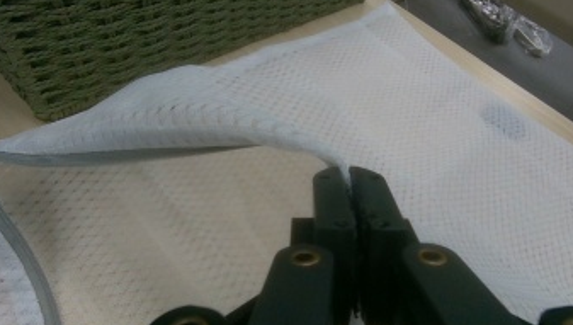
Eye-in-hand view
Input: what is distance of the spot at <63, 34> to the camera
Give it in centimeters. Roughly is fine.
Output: The depth is 23 cm.
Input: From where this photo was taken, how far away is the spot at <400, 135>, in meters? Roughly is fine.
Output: The spot at <400, 135> sits about 0.31 m away.
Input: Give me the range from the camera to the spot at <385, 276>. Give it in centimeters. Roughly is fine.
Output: Its depth is about 8 cm.
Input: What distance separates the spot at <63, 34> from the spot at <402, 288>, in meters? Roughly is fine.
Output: Straight line: 0.25 m.
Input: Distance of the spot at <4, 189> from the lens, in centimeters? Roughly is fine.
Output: I'd say 22 cm.
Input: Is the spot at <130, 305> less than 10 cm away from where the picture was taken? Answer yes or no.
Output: No.
